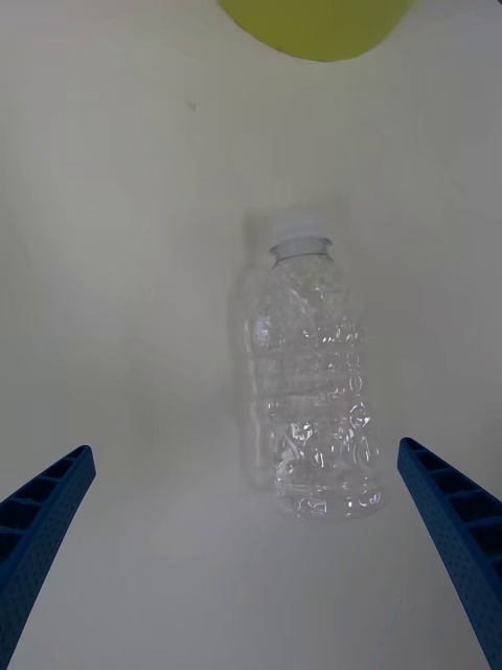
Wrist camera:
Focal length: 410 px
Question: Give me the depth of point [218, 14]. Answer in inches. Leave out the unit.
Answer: 10.7

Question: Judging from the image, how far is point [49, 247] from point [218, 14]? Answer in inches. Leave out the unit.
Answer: 7.6

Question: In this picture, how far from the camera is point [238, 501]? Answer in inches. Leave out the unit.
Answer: 9.2

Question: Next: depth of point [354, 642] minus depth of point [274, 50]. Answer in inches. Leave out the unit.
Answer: -1.5

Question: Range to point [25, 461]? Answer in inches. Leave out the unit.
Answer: 8.4

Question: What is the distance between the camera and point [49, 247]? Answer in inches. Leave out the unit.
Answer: 9.1

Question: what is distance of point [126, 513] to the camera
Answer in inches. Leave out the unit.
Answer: 8.7

